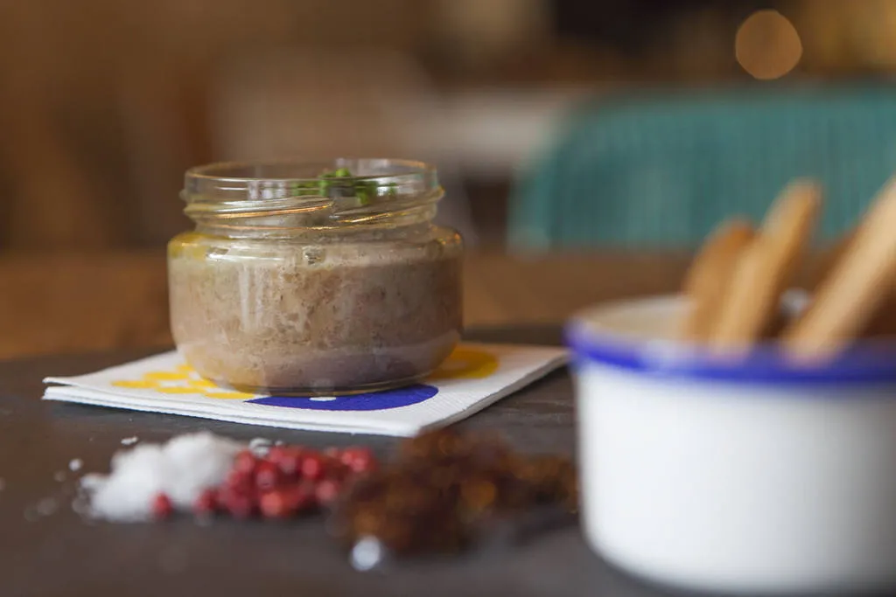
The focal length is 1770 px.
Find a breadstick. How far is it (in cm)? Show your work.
Position in the image: (766, 268)
Endpoints: (724, 350), (811, 183)
Size in the image = √((811 − 724)² + (350 − 183)²) = 188 px
Actual size ≈ 3.8 cm
Depth = focal length × actual size / size in the image = 1770 × 3.8 / 188 = 35.8 cm
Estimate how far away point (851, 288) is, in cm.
35.1
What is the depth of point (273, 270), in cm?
49.8
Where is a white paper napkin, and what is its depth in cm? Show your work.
Position in the image: (341, 415)
Endpoints: (44, 398), (563, 362)
Size in the image = √((563 − 44)² + (398 − 362)²) = 520 px
Actual size ≈ 14.8 cm
Depth = focal length × actual size / size in the image = 1770 × 14.8 / 520 = 50.4 cm
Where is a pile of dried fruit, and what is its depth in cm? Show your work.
Position in the image: (450, 492)
Endpoints: (335, 516), (573, 468)
Size in the image = √((573 − 335)² + (516 − 468)²) = 243 px
Actual size ≈ 5.3 cm
Depth = focal length × actual size / size in the image = 1770 × 5.3 / 243 = 38.6 cm
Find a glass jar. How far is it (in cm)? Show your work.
Position in the image: (313, 274)
Endpoints: (169, 277), (458, 274)
Size in the image = √((458 − 169)² + (277 − 274)²) = 289 px
Actual size ≈ 8.3 cm
Depth = focal length × actual size / size in the image = 1770 × 8.3 / 289 = 50.8 cm
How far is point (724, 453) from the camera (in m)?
0.35
